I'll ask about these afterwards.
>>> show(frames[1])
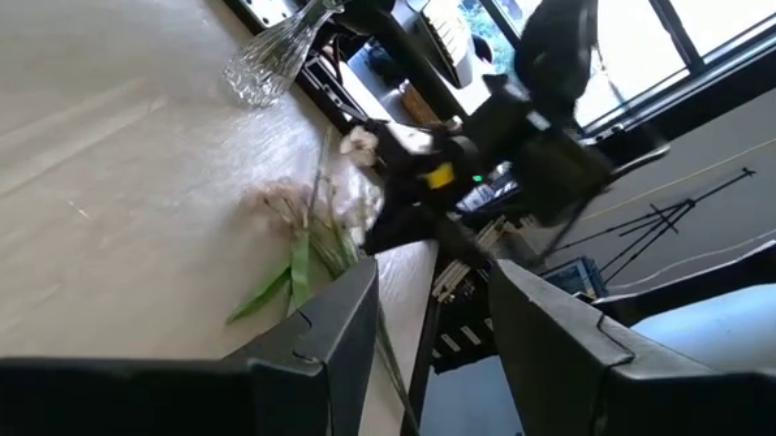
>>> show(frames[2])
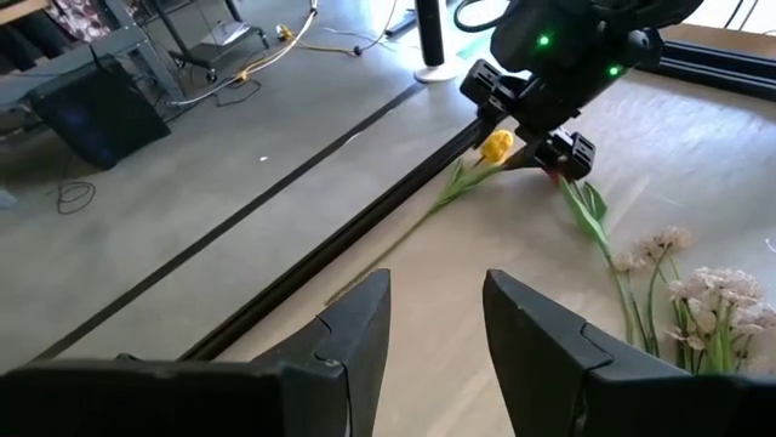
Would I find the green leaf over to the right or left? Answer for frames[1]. Left.
